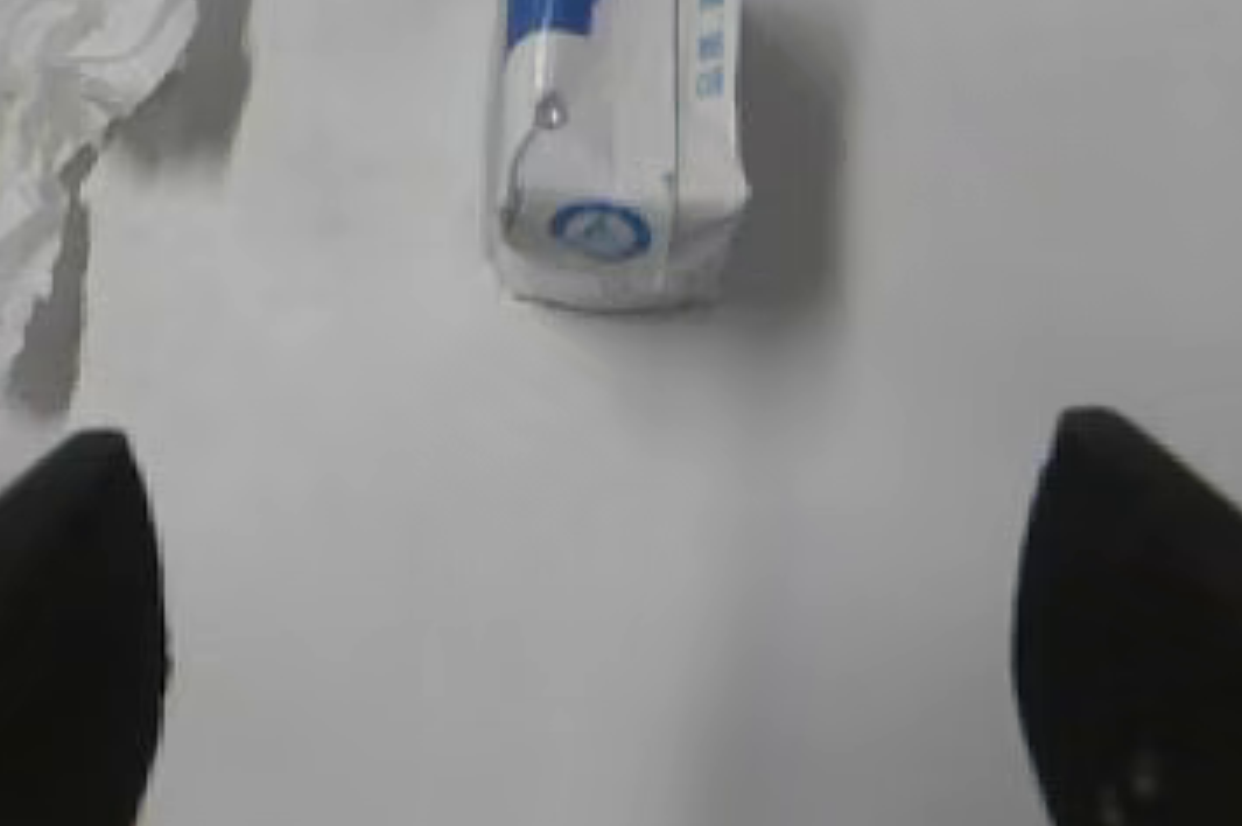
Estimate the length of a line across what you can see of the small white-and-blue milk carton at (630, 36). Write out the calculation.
Actual span ≈ 3.3 cm
Opposite edges: (491, 36), (739, 36)
Apparent span = 739 - 491 = 248 px
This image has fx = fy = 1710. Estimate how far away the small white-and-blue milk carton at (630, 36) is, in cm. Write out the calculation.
Distance from the camera = focal length · actual span / apparent span = 1710 · 3.3 / 248 = 22.8 cm
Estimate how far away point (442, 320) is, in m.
0.320
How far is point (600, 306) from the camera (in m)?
0.313
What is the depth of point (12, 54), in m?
0.293
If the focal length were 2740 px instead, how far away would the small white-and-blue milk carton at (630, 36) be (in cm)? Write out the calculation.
Distance from the camera = focal length · actual span / apparent span = 2740 · 3.3 / 248 = 36.5 cm
